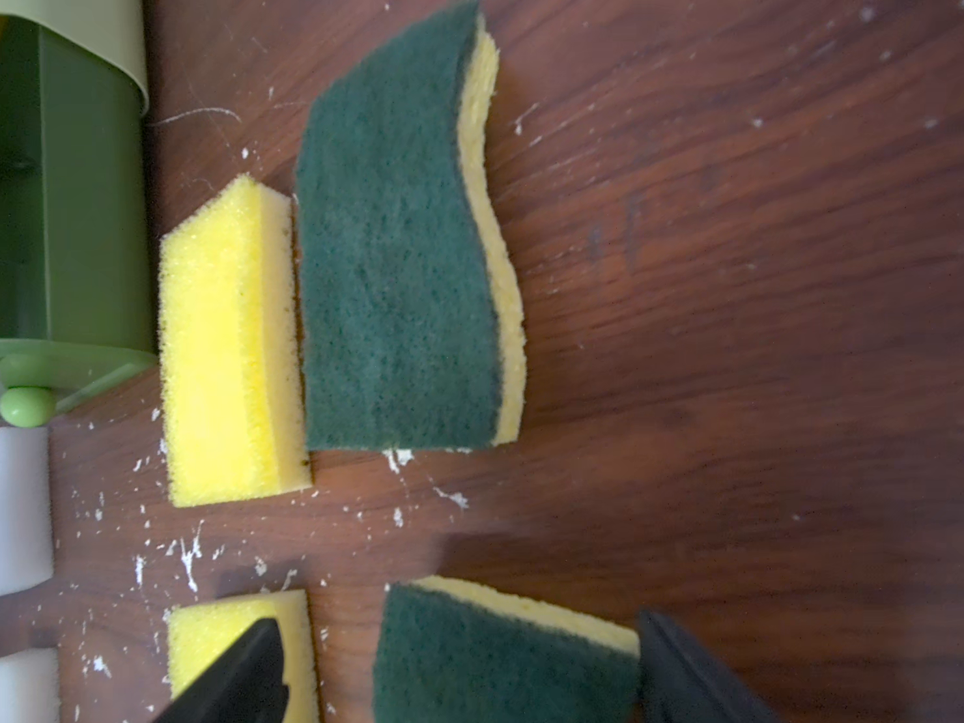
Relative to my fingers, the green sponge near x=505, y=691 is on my right.
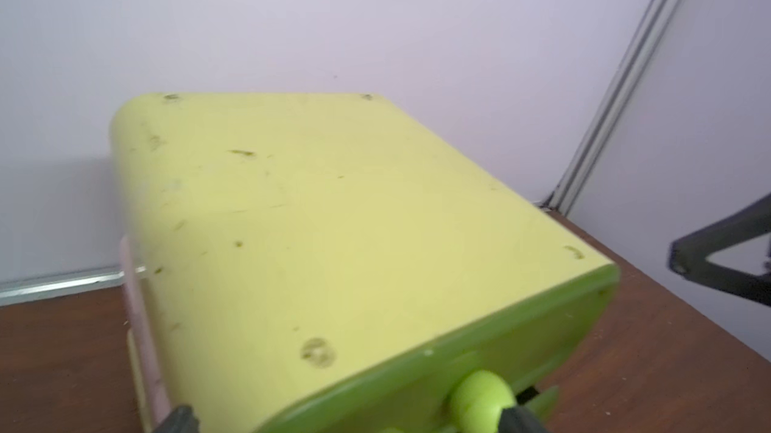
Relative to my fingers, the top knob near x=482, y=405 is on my right.
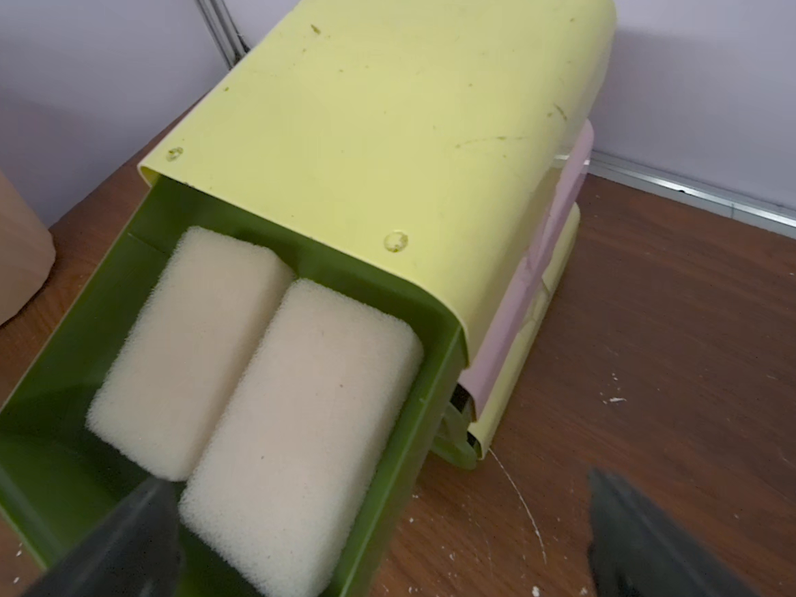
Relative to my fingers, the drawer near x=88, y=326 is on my left.
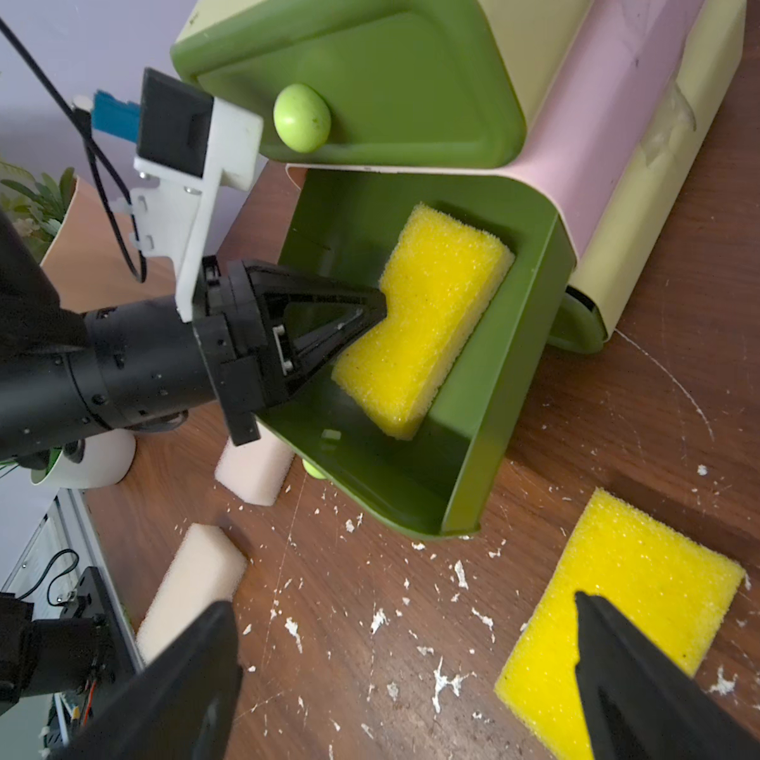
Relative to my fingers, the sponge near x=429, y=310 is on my right.
